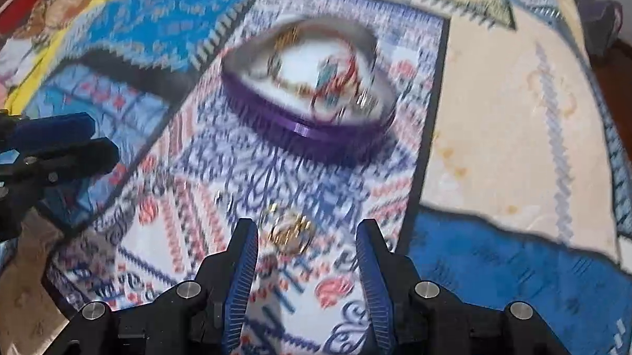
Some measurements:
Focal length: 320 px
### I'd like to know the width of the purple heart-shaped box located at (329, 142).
0.086 m

